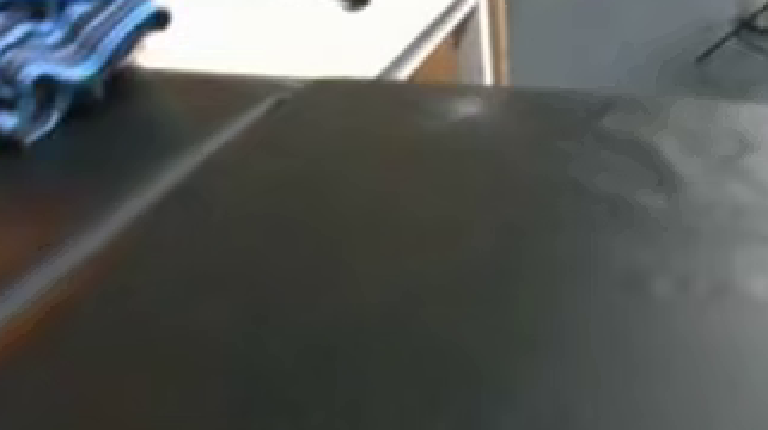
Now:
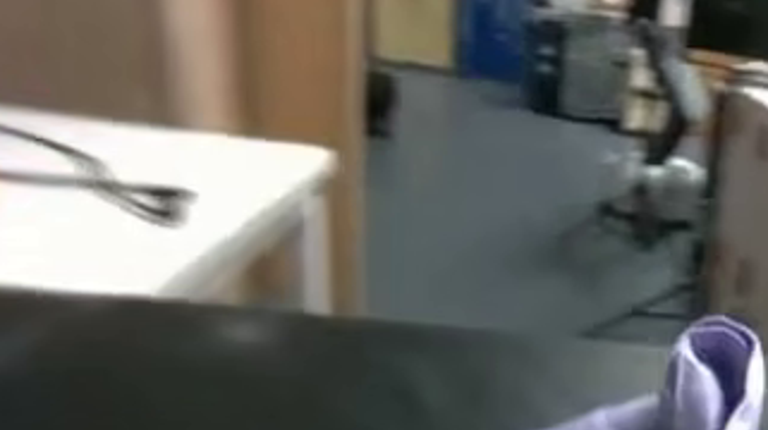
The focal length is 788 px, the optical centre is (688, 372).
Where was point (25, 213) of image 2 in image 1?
[215, 6]
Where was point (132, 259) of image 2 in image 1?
[327, 43]
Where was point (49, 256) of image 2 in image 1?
[248, 44]
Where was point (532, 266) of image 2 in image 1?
[675, 89]
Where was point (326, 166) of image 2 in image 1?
out of view
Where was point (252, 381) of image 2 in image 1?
[486, 152]
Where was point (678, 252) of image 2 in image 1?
out of view
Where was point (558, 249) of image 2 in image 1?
[700, 70]
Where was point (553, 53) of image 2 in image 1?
out of view
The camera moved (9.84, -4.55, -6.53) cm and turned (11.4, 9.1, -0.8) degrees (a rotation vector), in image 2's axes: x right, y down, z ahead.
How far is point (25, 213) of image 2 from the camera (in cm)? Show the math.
In image 1: (215, 6)
Lens distortion: too large to triangulate
Estimated depth ~ 72.0 cm
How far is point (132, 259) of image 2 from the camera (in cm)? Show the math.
In image 1: (327, 43)
Lens distortion: small
Without the rotation = (327, 43) rotated by (-11.4, -9.1, 0.8) degrees = (196, 189)
Parallax in y = 189 - 259 = -70 px
Pixels from centre = 189 - 372 = -183 px
Depth = (focal length * move down - pixels from centre * move ahead) / parallax = (788 * (-4.55) - (-183) * (-6.53)) / (-70) = (-3585.4 - 1194.99) / (-70) = -4780.39 / (-70) = 68.3 cm
